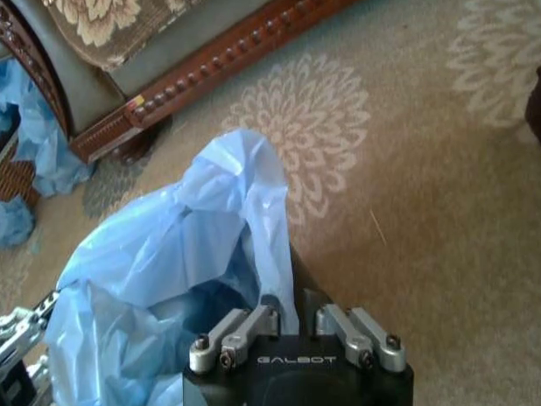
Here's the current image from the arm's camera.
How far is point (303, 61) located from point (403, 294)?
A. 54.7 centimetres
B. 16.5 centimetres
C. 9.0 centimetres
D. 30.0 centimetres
A. 54.7 centimetres
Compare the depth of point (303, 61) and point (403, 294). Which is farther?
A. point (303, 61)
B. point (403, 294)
A. point (303, 61)
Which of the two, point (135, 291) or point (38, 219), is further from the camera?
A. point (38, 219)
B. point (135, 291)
A. point (38, 219)
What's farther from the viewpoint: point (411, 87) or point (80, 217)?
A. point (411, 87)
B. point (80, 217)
B. point (80, 217)
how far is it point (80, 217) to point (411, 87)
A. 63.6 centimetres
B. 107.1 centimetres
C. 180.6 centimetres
B. 107.1 centimetres
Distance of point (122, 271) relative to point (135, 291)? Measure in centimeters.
1.9 centimetres
